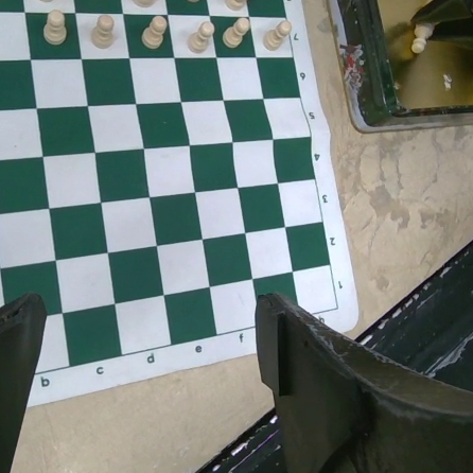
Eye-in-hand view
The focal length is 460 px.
Along the approach direction, how far is the board at pixel <118, 178> past the fingertips, in centimeters?
17.3cm
Is it a move to the right to line the TCP up with the board at pixel <118, 178>?
no
